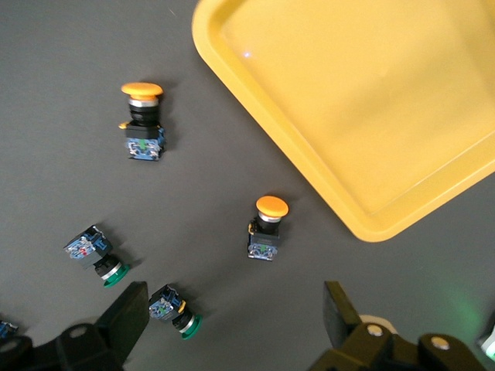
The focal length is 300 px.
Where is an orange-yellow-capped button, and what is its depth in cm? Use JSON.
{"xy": [271, 206], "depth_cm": 35.6}
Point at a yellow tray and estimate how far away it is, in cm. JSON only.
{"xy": [372, 92], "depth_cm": 32.5}
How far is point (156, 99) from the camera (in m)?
0.310
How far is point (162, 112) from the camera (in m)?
0.334
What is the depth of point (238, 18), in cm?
29.4
